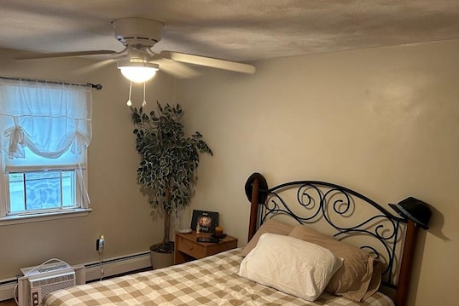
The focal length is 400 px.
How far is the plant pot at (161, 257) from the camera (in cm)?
428.9
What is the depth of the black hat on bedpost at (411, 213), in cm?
243.8
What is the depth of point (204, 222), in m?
3.980
